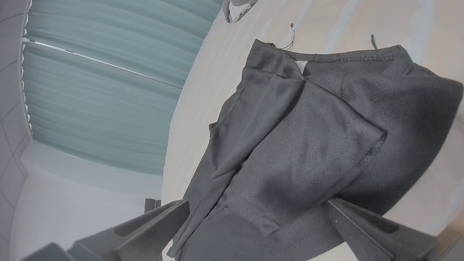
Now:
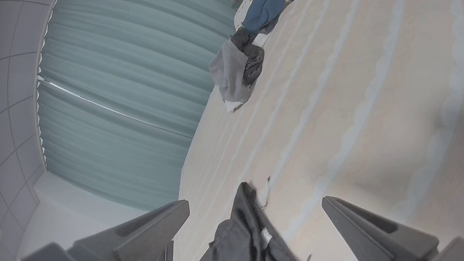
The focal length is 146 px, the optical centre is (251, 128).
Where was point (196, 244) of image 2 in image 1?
[189, 169]
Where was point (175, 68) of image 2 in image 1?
[170, 15]
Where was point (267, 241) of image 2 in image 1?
[301, 67]
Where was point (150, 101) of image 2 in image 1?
[141, 50]
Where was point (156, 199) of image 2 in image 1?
[147, 158]
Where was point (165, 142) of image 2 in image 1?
[157, 94]
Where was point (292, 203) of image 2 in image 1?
[326, 16]
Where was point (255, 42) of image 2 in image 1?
out of view
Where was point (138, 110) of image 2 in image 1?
[129, 61]
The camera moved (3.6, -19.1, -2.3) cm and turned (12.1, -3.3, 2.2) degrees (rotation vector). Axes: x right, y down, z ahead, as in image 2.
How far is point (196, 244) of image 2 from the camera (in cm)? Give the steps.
Same point in image 1: (189, 169)
Lens distortion: too large to triangulate
Depth by eye ≈ 41.6 cm
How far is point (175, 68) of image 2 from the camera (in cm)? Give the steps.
Same point in image 1: (170, 15)
Lens distortion: too large to triangulate
Depth by eye ≈ 134.2 cm
